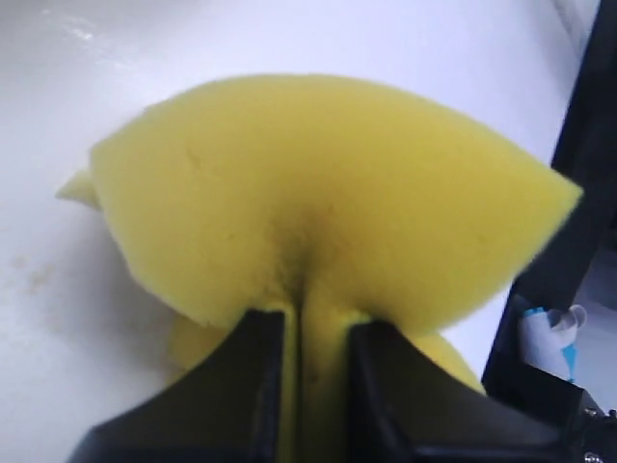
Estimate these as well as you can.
the spot at pixel <400, 366> camera depth (cm): 8
depth at the spot at pixel <231, 356> (cm): 8
direct distance the spot at pixel <231, 356>–the spot at pixel <92, 158> (cm): 7
camera-to-spot at pixel <146, 72> distance (cm): 13
the spot at pixel <92, 158> depth (cm): 12
lens-to-spot at pixel <261, 326> distance (cm): 9
the spot at pixel <35, 254> camera distance (cm): 12
